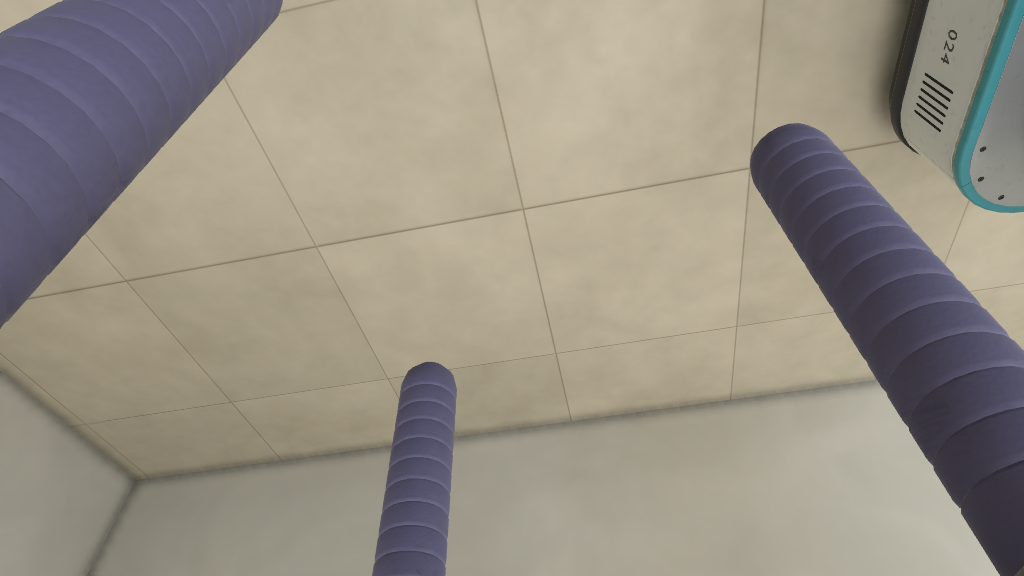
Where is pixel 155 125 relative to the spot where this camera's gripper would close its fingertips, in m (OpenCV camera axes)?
(-0.035, 0.004, -0.076)

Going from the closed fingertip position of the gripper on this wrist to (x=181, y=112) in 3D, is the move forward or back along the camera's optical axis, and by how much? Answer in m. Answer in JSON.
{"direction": "back", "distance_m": 0.071}

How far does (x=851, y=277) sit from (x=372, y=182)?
1.101 meters

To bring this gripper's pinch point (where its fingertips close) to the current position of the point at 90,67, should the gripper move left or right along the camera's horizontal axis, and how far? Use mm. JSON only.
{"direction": "left", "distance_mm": 36}

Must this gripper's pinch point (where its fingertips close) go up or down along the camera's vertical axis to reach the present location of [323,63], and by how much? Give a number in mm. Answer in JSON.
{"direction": "up", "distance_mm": 357}

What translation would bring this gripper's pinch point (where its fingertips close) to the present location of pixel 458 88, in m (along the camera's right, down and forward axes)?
(-0.089, -0.326, 0.862)

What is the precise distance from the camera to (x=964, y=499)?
2.72 inches

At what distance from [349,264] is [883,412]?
4.576 ft

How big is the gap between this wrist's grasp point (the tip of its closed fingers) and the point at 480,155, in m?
0.978

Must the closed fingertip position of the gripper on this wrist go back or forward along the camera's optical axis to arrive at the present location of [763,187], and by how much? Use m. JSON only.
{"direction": "back", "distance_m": 0.019}

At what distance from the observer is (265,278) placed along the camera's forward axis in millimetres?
1281

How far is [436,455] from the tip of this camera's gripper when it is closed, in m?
0.068

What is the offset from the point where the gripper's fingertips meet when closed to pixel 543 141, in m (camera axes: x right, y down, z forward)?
(0.063, -0.252, 0.933)

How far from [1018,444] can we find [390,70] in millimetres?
1027

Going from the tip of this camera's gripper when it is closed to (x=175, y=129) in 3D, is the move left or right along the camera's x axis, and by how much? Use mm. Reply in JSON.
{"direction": "left", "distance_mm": 36}

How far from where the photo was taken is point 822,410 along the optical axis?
153.0 cm

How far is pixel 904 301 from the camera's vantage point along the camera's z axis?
83 mm

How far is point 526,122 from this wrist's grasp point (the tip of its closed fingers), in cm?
95.0

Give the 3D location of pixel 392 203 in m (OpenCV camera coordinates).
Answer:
(-0.241, -0.170, 1.156)

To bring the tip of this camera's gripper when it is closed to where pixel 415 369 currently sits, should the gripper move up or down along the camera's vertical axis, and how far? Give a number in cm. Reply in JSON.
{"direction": "down", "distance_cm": 4.6}
